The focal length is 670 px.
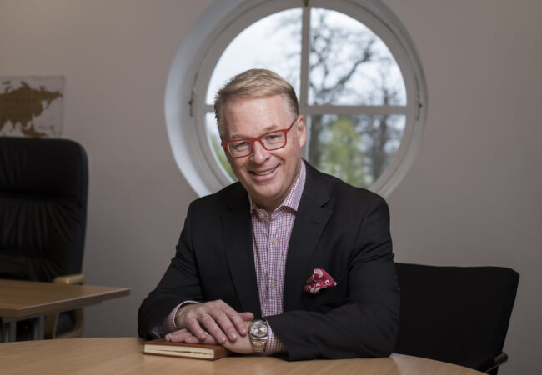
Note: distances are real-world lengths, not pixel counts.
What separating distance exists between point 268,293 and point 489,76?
5.91 feet

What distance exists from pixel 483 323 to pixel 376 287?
0.56 m

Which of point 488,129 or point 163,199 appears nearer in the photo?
point 488,129

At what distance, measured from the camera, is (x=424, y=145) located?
3.22 meters

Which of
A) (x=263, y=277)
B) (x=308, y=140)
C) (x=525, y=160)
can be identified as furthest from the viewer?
(x=308, y=140)

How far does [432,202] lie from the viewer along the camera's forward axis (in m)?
3.21

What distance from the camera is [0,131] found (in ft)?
14.0

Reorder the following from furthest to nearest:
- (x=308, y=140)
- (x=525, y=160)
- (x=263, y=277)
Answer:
1. (x=308, y=140)
2. (x=525, y=160)
3. (x=263, y=277)

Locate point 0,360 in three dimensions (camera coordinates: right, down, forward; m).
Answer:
(-0.59, 0.38, 1.45)

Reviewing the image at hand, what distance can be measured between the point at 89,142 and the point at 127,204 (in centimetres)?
46

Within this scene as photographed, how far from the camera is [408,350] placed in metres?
2.15

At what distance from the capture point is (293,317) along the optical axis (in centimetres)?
152

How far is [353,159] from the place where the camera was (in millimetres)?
3627

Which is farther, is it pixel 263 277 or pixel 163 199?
pixel 163 199

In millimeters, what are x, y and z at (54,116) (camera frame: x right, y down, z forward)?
(-1328, -438, 4113)

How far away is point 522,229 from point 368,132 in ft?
3.15

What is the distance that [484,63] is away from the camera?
10.3ft

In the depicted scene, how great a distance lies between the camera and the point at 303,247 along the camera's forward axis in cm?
184

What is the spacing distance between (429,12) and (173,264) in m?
1.95

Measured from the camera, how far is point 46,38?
415 centimetres

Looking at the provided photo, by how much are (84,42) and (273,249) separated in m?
2.63

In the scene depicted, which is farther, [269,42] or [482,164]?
[269,42]

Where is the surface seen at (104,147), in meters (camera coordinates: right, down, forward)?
(-0.99, -0.24, 3.97)
